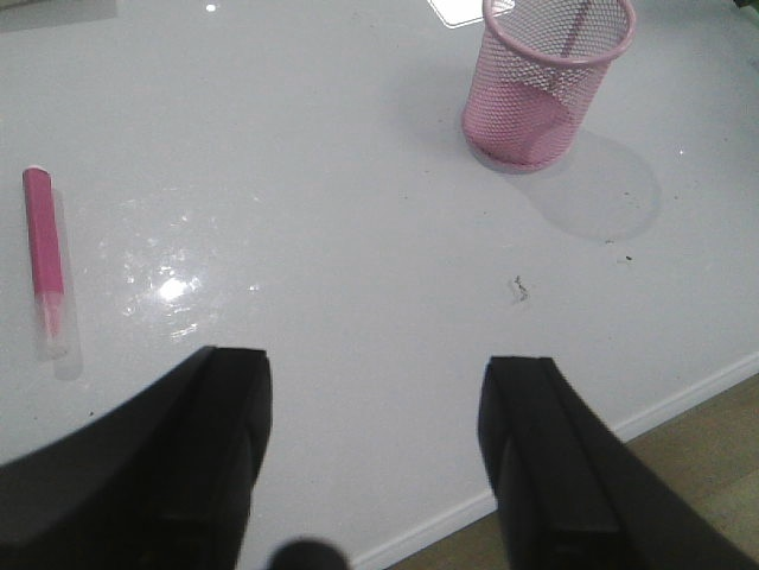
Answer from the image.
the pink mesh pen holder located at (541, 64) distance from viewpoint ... 32.6 centimeters
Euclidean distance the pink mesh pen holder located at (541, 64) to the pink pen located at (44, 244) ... 30.8 centimeters
